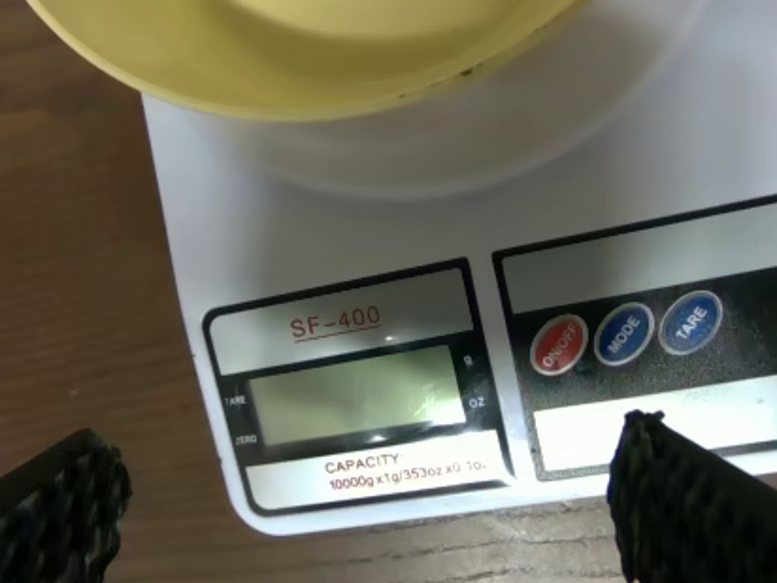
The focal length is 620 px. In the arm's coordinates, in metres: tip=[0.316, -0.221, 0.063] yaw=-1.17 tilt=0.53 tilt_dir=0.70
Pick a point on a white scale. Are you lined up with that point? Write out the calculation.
White scale: pixel (513, 266)
Going straight down, the gripper lands at: (398, 398)
Offset right in the picture ~ 0.027 m
Offset up in the picture ~ 0.032 m
Picture right, in the arm's axes = (cos(yaw), sin(yaw)) = (cos(-1.17), sin(-1.17)) = (0.390, -0.921)
Picture up, in the arm's axes = (-sin(yaw), cos(yaw)) = (0.921, 0.390)
Move = offset right * picture right + offset up * picture up = 0.027 * (0.390, -0.921) + 0.032 * (0.921, 0.390) = (0.040, -0.012) m
Goal = tip + move = (0.316, -0.221) + (0.040, -0.012) = (0.356, -0.233) m
Length of the move = sqrt(0.040**2 + (-0.012)**2) = 0.042 m
Lined up (within 0.02 m)? 0.042 >= 0.02, so no
